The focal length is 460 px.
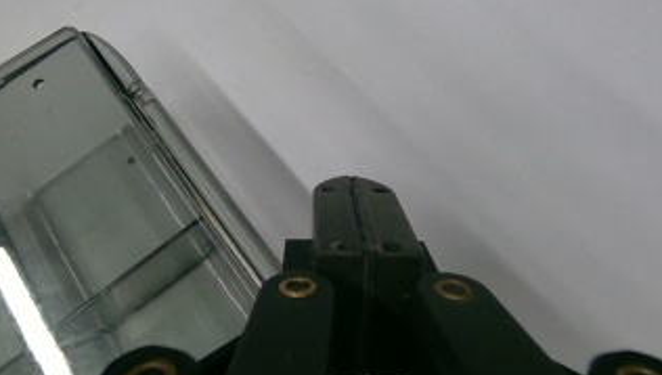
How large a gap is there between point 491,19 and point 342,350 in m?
0.14

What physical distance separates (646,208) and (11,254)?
210 mm

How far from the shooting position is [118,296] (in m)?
0.14

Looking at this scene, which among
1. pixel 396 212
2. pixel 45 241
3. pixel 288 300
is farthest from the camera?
pixel 45 241

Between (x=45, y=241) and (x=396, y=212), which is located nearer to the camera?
(x=396, y=212)

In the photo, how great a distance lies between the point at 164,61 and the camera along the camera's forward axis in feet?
0.58

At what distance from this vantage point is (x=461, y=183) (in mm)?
152

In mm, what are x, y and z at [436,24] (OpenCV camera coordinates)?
(40, -63, 176)

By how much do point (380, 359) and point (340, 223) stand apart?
2.5cm

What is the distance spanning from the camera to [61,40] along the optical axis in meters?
0.19

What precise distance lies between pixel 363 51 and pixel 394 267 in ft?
0.38

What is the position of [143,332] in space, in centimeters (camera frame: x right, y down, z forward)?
(-5.7, 4.4, 13.6)

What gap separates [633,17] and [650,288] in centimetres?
9.9

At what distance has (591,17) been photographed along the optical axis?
0.566ft

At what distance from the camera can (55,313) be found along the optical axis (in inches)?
5.47

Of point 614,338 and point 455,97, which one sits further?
point 455,97

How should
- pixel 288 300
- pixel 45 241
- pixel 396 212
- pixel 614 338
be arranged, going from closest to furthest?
1. pixel 288 300
2. pixel 396 212
3. pixel 614 338
4. pixel 45 241

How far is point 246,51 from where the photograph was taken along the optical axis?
0.579 ft

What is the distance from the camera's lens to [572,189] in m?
0.15

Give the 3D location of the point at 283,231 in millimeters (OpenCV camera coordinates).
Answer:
(-15, 14, 144)

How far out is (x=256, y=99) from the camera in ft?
0.55

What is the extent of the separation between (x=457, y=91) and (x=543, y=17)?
0.151 feet

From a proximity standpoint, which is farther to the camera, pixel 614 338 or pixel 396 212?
pixel 614 338
